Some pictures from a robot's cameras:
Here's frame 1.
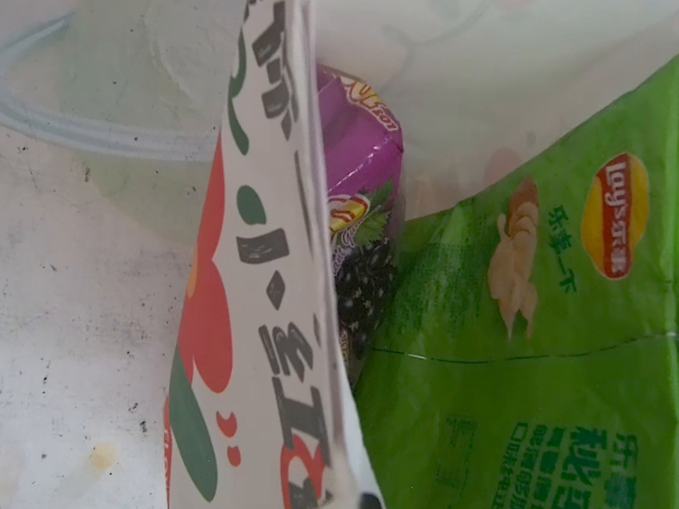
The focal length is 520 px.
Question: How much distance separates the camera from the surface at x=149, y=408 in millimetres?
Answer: Maybe 298 millimetres.

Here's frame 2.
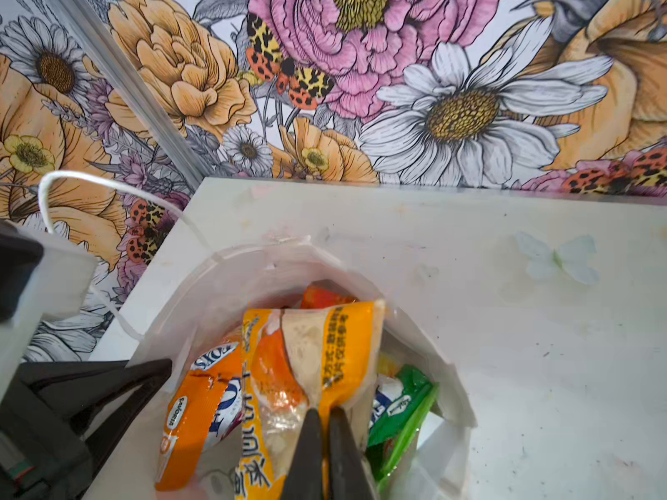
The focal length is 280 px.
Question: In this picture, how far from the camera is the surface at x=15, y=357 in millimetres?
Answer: That's 99 millimetres.

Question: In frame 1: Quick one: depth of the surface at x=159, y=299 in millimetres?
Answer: I'd say 309 millimetres.

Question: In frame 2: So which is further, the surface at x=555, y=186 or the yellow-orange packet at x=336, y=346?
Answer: The surface at x=555, y=186 is further away.

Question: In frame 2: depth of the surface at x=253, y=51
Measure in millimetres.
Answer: Depth: 479 millimetres.

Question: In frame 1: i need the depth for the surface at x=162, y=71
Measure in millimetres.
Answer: About 332 millimetres.

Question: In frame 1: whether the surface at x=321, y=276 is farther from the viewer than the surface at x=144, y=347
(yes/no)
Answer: No

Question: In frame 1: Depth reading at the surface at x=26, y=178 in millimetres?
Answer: Around 302 millimetres.

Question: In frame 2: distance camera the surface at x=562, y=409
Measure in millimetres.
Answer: Approximately 336 millimetres.

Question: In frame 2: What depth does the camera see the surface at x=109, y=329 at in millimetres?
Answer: The camera is 547 millimetres from the surface at x=109, y=329.

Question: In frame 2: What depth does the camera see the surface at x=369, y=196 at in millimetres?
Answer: Estimated at 584 millimetres.

